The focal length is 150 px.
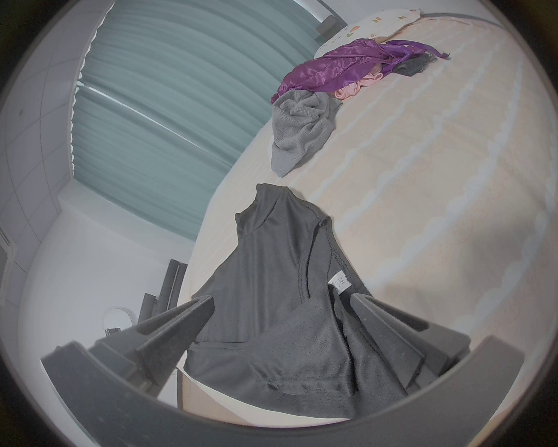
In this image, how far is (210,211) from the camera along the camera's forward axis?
105.3cm

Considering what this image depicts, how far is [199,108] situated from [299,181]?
5.061ft

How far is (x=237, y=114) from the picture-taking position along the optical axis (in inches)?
47.95

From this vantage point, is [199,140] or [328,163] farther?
[199,140]

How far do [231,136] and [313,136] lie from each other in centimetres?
142.3

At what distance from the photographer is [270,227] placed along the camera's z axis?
11.67 inches

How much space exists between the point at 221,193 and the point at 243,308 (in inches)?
35.72

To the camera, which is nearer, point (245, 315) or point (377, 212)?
point (377, 212)

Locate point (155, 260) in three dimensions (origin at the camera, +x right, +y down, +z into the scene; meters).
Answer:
(-1.832, 0.540, 1.783)

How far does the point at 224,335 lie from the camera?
0.254 m

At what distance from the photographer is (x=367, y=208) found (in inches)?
6.28

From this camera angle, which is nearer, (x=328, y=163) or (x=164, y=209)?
(x=328, y=163)

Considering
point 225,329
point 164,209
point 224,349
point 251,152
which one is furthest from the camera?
point 164,209

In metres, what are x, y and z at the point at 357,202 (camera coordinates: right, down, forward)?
(0.097, -0.026, 0.174)

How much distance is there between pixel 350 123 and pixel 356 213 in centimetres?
19.9

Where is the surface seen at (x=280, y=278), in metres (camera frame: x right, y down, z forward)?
(0.001, 0.082, 0.217)

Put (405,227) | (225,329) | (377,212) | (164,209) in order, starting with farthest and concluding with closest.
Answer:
(164,209) → (225,329) → (377,212) → (405,227)

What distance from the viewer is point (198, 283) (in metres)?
0.560

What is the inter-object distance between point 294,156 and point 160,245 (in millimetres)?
2504

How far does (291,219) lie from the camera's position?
0.797 feet

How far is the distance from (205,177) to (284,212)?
1765 mm

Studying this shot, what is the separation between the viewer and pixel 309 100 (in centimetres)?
25.7

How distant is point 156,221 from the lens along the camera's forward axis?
1.918m
